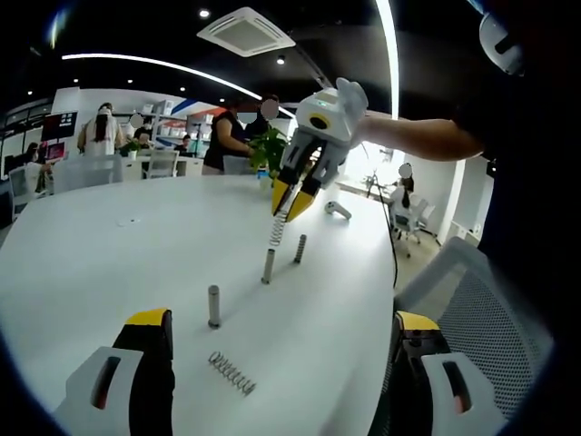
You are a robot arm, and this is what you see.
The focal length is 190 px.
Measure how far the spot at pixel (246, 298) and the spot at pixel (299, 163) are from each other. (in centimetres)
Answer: 20.1 centimetres
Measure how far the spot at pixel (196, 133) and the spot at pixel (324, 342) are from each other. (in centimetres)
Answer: 433.4 centimetres
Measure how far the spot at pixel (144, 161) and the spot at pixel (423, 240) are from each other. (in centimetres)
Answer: 572.3 centimetres
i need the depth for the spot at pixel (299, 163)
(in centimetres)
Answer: 25.4 centimetres
